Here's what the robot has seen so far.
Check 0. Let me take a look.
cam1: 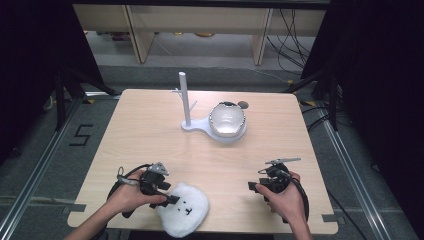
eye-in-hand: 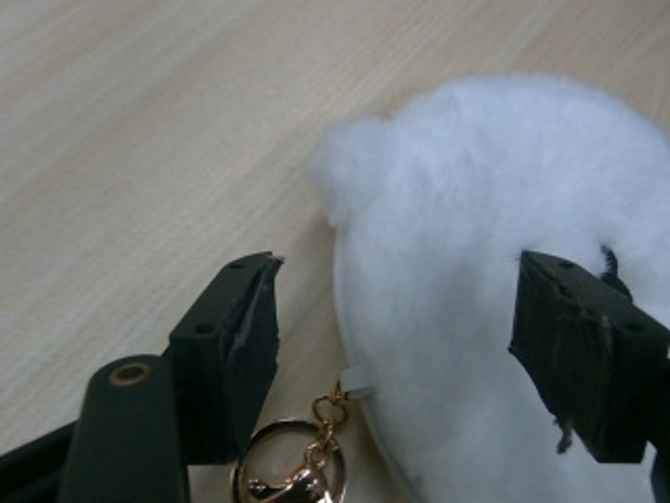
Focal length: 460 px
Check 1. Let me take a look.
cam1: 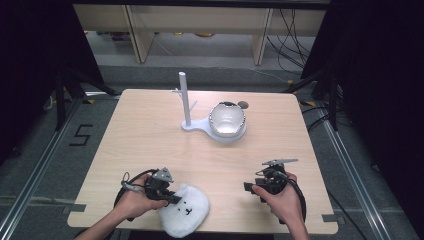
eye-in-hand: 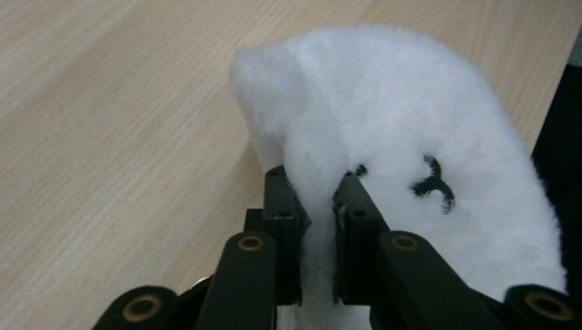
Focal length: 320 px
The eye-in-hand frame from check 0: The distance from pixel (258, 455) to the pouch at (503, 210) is 9.2 cm.
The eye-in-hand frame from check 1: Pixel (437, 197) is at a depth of 10.0 cm.
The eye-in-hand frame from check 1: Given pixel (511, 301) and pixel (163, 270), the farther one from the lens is pixel (163, 270).
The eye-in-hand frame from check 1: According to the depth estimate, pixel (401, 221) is 9.8 cm from the camera.
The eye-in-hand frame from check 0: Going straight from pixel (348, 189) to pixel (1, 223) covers 9.1 cm.
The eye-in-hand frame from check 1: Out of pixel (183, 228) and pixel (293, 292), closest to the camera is pixel (293, 292).
